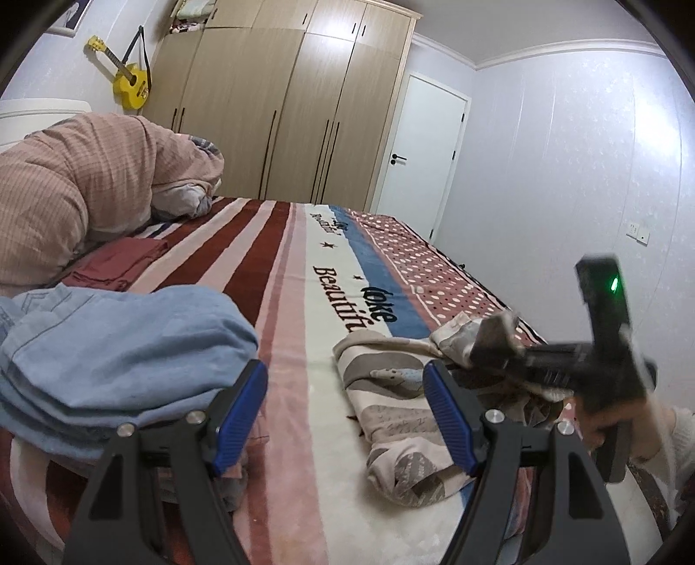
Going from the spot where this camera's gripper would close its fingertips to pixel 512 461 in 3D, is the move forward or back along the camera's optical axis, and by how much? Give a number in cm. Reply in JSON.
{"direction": "back", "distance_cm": 8.0}

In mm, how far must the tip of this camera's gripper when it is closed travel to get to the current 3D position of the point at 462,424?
70

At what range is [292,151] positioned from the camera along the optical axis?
6.068 feet

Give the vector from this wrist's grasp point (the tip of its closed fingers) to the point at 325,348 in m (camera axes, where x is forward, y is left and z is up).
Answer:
(0.235, 0.028, -0.042)

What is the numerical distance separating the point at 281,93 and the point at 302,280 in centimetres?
186.6

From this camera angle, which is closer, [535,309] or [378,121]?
[535,309]

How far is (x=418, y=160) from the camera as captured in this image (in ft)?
8.55

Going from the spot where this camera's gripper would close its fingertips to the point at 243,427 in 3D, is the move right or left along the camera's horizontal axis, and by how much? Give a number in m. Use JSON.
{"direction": "left", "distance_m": 0.036}

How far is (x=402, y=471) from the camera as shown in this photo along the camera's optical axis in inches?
6.58

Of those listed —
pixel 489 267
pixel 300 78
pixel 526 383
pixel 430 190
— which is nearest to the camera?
pixel 526 383

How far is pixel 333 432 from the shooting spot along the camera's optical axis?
0.798ft

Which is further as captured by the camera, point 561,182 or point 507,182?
point 507,182

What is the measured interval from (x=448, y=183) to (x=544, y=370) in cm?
315.3

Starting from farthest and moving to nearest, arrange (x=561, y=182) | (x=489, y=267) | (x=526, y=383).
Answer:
(x=489, y=267)
(x=561, y=182)
(x=526, y=383)

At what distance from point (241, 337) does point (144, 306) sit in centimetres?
9.9

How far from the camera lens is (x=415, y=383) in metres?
0.29

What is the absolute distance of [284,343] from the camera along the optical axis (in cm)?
35.4

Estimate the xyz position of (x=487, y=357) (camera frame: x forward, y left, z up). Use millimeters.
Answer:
(207, -125, -57)

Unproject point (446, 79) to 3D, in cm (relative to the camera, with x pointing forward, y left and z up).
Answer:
(212.8, -114.7, 241.7)

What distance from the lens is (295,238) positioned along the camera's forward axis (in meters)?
0.80

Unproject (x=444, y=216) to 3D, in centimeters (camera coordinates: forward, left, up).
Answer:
(292.5, -117.8, 91.3)

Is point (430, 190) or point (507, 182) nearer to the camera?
point (507, 182)

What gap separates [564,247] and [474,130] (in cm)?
175.5

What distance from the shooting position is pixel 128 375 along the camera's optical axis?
11.3cm

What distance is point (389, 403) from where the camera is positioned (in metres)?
0.26

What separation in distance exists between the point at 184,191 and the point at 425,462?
0.93 meters

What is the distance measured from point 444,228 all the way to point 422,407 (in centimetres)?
299.0
